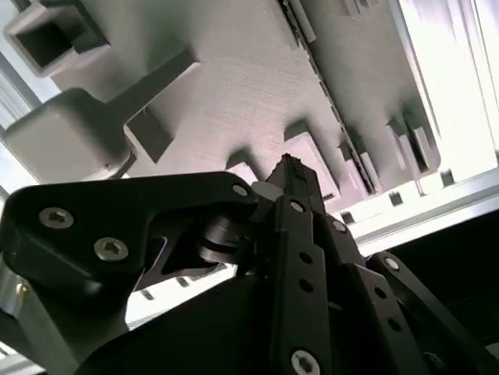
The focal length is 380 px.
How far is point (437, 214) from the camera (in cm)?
29.6
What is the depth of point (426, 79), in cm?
24.1
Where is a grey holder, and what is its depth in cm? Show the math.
Location: (54, 35)
Edge pixels: (24, 59), (89, 14)
Span in the image = √((89 − 24)² + (59 − 14)²) = 79 px
Real span ≈ 4.6 cm
Distance = focal length × real span / span in the image = 380 × 4.6 / 79 = 22.1 cm
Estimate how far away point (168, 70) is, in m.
0.192
